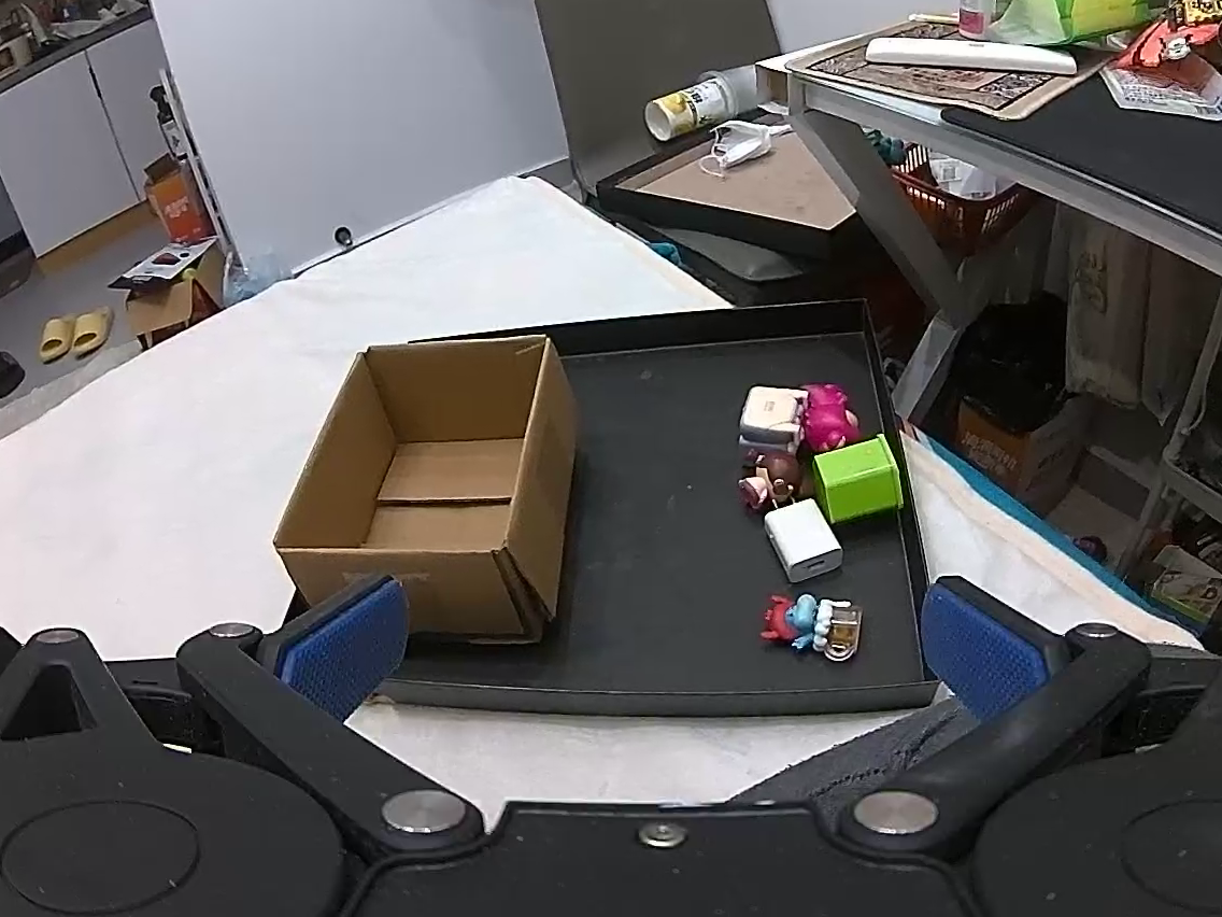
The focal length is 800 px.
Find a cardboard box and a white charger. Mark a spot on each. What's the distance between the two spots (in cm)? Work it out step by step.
Cardboard box: at (438, 476), depth ~ 58.3 cm
White charger: at (797, 530), depth ~ 49.1 cm
Difference in the image plane ~ 25.3 cm
Depth difference = 58.3 - 49.1 = 9.2 cm
Total distance = sqrt(difference in the image plane**2 + depth difference**2) = sqrt(25.3**2 + 9.2**2) = 26.9 cm
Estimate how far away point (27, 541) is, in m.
0.593
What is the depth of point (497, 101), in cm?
186.1
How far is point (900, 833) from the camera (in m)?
0.053
